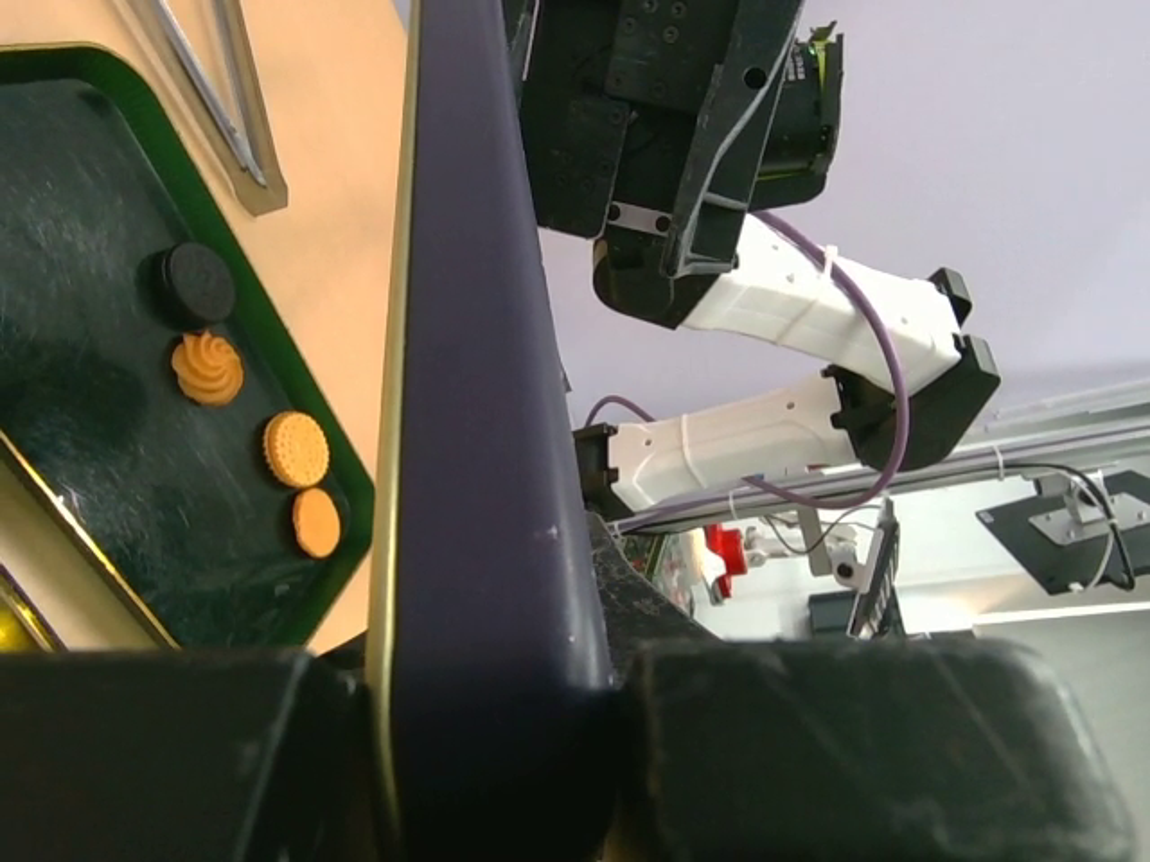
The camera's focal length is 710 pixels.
Looking through the camera, the orange swirl cookie located at (205, 363) is about 376 millimeters away.
The orange swirl cookie located at (205, 363) measures 35 millimeters across.
